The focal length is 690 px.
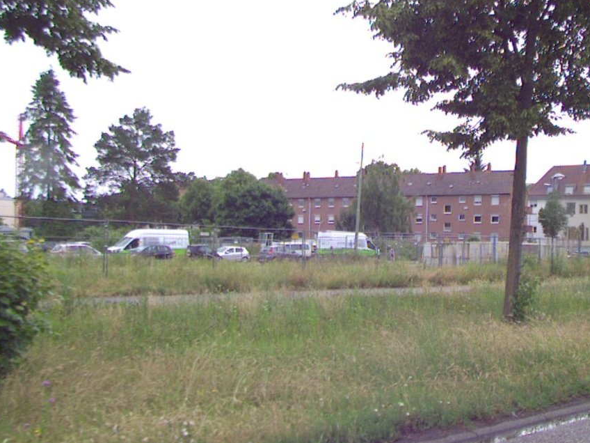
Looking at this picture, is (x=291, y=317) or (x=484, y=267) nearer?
(x=291, y=317)

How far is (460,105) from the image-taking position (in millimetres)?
12247

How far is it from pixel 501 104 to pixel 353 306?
16.6ft

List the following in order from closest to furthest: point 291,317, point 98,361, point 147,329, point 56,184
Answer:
point 98,361, point 147,329, point 291,317, point 56,184

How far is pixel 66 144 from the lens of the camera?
78.7 metres

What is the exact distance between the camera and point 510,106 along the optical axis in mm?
12130

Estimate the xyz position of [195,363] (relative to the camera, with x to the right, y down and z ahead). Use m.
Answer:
(-1.20, 1.65, 8.42)

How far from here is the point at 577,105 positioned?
45.7ft

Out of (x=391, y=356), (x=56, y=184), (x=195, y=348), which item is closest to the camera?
(x=391, y=356)

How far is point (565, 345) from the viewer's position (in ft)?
28.0

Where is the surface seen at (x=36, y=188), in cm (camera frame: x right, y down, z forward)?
(-2805, -339, 7799)

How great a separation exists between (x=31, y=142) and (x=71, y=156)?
4185mm

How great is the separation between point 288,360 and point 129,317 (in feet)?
15.7

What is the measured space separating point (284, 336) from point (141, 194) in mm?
70478

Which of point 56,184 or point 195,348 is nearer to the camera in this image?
point 195,348

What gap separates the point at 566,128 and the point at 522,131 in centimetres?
320

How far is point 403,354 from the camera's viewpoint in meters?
7.61

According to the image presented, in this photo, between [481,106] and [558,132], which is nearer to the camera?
[481,106]

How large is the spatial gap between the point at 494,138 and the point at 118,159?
7101 centimetres

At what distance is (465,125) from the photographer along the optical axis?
14.7m

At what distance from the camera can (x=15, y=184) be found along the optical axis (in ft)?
251

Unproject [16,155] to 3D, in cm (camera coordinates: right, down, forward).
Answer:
(-2924, -658, 7571)

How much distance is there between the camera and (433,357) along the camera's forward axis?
25.4 feet
